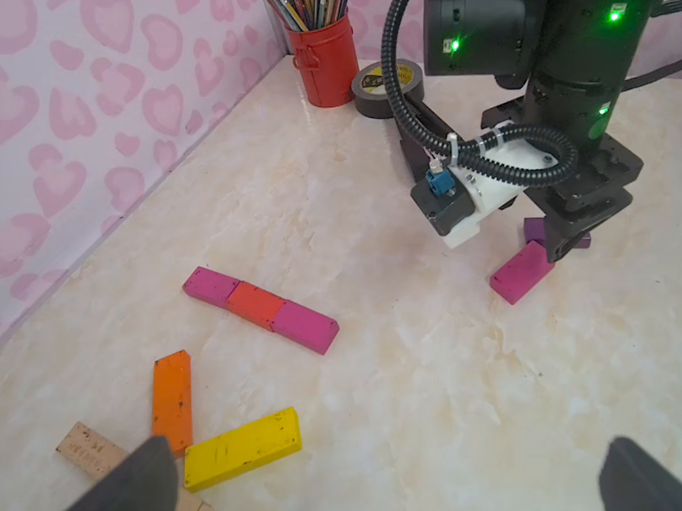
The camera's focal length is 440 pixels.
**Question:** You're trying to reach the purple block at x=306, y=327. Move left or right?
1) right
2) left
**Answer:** 2

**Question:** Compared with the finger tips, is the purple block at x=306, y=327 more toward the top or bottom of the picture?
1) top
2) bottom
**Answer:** 1

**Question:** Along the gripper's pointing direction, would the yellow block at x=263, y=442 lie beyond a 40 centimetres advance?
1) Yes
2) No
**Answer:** 2

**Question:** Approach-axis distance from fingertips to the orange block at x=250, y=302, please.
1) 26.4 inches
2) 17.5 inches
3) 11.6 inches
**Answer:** 3

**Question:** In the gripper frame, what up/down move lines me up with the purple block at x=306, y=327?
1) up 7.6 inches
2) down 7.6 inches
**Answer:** 2

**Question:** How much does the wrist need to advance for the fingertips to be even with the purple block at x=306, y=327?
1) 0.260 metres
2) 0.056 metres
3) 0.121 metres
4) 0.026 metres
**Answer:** 1

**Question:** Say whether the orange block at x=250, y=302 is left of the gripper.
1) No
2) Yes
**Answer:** 2

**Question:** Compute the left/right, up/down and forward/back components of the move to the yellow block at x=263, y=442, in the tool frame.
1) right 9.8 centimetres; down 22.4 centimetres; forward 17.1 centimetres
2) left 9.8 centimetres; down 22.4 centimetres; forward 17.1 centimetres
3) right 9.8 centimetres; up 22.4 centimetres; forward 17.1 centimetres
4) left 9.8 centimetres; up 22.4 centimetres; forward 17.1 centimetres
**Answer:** 2

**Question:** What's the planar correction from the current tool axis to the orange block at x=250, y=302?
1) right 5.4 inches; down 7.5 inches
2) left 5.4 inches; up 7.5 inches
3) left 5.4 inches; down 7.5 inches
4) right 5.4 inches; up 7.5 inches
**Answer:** 3

